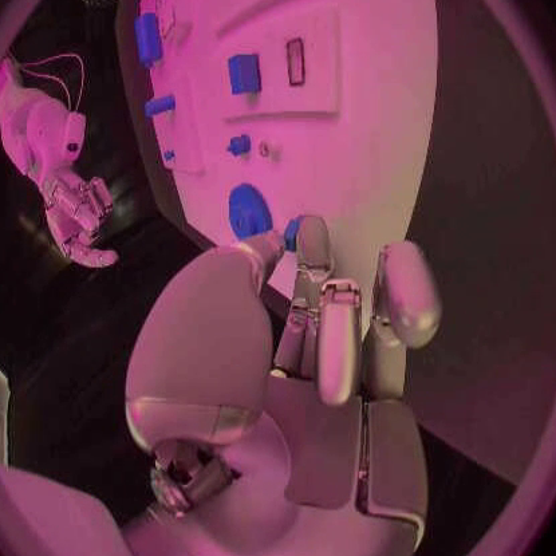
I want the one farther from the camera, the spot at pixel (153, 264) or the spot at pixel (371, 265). The spot at pixel (153, 264).
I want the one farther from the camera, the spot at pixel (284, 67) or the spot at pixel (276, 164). The spot at pixel (276, 164).
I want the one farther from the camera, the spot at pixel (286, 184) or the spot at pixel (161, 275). The spot at pixel (161, 275).
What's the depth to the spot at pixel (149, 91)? Roughly 226 millimeters.
